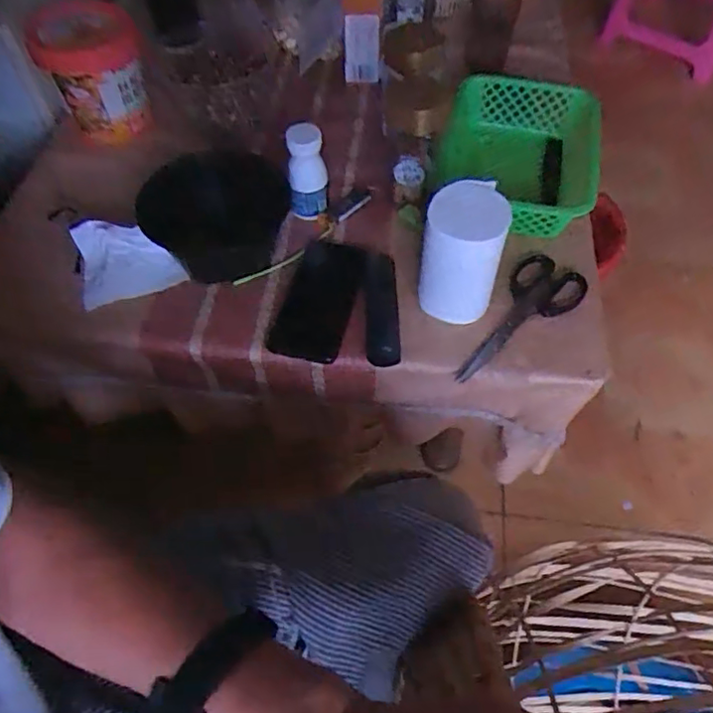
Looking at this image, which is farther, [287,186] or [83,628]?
[287,186]

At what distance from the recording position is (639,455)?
1041mm

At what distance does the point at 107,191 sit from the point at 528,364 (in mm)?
547

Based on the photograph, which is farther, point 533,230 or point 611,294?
point 611,294

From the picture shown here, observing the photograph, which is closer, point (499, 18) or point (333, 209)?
point (333, 209)

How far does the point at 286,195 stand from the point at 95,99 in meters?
0.29

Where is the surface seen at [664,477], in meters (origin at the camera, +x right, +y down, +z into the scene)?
(0.537, 0.210, 1.030)

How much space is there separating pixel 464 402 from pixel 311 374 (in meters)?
0.17

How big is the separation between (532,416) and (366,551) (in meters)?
0.28

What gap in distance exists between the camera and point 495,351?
61.9 cm

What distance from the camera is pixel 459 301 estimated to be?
1.997 feet

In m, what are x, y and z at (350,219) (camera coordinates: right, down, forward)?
(-0.008, -0.168, 0.728)

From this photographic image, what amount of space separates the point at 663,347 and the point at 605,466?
0.886 feet

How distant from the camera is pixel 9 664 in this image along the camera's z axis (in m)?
0.34

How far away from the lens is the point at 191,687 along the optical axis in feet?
1.01

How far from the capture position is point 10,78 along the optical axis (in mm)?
893

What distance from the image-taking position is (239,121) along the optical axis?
2.674 feet

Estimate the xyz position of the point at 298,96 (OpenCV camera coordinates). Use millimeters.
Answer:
(-84, -374, 852)

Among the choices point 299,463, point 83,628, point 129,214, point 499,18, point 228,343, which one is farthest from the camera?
point 499,18

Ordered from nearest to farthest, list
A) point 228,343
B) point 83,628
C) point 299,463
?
1. point 83,628
2. point 228,343
3. point 299,463

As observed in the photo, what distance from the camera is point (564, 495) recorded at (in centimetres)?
102.2

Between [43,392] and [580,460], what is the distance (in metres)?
0.85

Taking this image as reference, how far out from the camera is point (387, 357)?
0.61 metres
